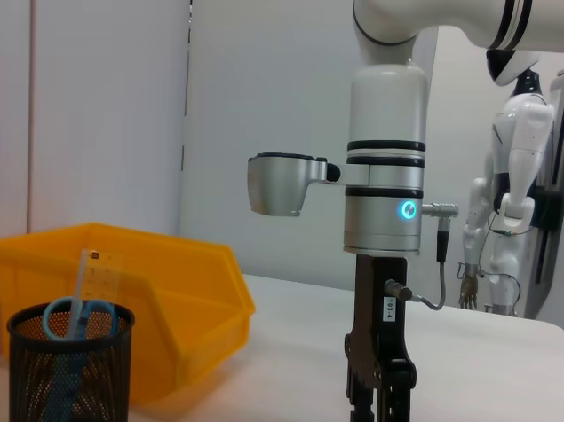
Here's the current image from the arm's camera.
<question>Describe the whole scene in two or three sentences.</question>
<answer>A white and silver robot arm with a glowing blue light and a black gripper reaches down over a white table. To the left are a yellow-orange plastic bin and a black mesh cup holding a few items. Another white robot arm stands in the background on the right.</answer>
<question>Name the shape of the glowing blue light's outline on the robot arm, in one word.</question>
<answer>Circle</answer>
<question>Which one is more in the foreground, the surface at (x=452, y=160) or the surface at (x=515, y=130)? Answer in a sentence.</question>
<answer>The closer one is the surface at (x=515, y=130).</answer>
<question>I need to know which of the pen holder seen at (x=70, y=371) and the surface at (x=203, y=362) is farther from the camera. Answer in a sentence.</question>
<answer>The surface at (x=203, y=362) is the more distant one.</answer>
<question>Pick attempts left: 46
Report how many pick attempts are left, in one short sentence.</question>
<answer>There are 46 pick attempts left.</answer>
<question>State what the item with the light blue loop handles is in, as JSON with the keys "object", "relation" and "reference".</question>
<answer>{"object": "item with light blue loop handles", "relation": "in", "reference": "black mesh cup"}</answer>
